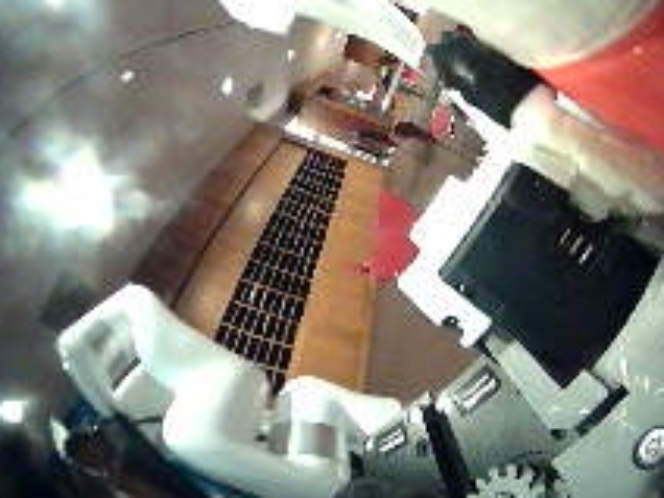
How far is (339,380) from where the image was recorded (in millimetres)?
2463

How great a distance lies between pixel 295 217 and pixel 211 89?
83.20 inches

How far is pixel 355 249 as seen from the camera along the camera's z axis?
338.0cm

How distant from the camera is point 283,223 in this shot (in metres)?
3.46

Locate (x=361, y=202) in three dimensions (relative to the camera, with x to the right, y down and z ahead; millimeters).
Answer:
(481, -765, 3870)

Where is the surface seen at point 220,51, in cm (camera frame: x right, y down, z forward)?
(-147.7, -224.0, 214.4)

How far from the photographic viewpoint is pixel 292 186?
383.4cm

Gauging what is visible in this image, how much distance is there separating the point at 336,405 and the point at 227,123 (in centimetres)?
393.7

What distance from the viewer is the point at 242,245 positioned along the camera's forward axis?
3140 millimetres

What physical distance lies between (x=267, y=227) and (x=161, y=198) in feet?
4.84

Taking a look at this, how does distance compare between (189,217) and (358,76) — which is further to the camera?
(358,76)

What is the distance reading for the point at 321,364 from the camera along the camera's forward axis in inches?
99.50

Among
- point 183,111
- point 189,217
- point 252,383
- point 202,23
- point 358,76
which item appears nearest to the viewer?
point 252,383

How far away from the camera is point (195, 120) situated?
255.7cm

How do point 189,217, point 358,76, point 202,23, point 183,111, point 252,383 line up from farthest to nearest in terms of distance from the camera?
point 358,76, point 189,217, point 183,111, point 202,23, point 252,383

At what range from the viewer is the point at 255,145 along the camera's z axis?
410.0cm

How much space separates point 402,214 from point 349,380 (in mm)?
2104

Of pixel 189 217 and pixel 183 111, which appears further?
pixel 189 217

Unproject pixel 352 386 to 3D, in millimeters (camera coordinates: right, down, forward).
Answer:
(166, 1487, 2443)

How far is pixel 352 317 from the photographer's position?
2.88 metres

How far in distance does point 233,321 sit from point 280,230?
135.8cm

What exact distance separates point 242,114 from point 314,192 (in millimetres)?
1790

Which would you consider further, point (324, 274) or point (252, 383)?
point (324, 274)
